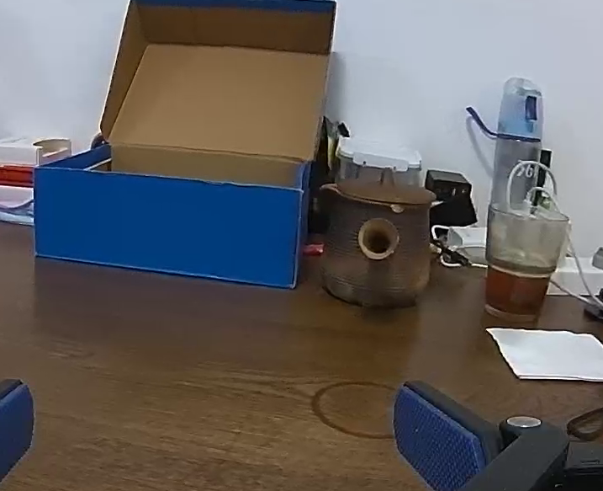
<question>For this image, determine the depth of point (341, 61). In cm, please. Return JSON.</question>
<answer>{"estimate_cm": 91.2}</answer>
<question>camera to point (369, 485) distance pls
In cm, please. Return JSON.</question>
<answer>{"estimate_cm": 31.2}</answer>
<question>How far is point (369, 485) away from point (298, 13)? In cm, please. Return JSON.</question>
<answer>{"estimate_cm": 70.1}</answer>
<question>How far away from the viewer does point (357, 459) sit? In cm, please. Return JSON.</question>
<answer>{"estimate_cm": 33.6}</answer>
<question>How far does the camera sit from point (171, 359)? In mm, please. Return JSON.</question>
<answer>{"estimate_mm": 437}</answer>
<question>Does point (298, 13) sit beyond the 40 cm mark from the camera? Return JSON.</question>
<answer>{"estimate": true}</answer>
